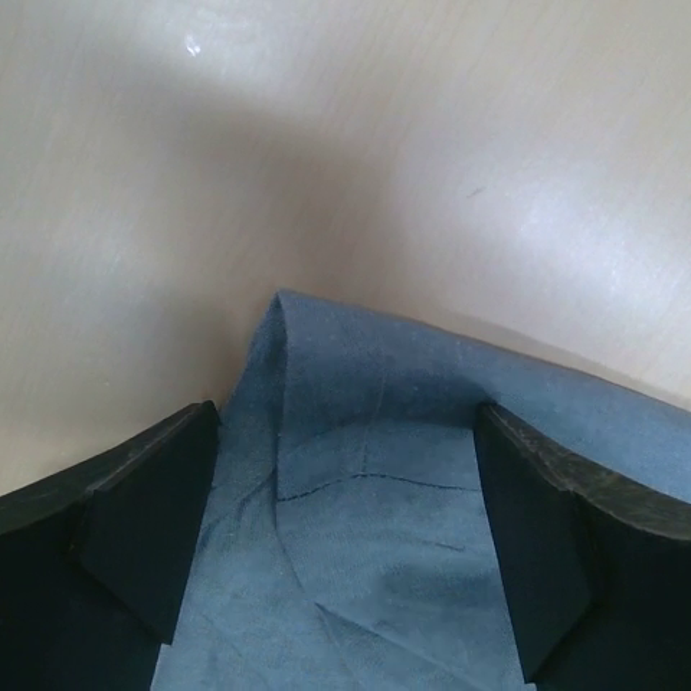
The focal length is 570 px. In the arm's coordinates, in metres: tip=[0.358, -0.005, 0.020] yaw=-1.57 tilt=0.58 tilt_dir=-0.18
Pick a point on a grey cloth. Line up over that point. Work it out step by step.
Grey cloth: pixel (344, 575)
Spot straight below the gripper: (344, 414)
Offset right in the image ≈ -0.001 m
Offset up in the image ≈ -0.053 m
Image right, in the arm's axes = (cos(yaw), sin(yaw)) = (cos(-1.57), sin(-1.57)) = (0.001, -1.000)
Image up, in the arm's axes = (-sin(yaw), cos(yaw)) = (1.000, 0.001)
Move = offset right × image right + offset up × image up = -0.001 × (0.001, -1.000) + (-0.053) × (1.000, 0.001) = (-0.053, 0.001) m
New position = tip + move = (0.358, -0.005) + (-0.053, 0.001) = (0.305, -0.004) m
Distance to move = √((-0.053)² + 0.001²) = 0.053 m
Lined up before moving (within 0.02 m)? 0.053 ≥ 0.02, so no
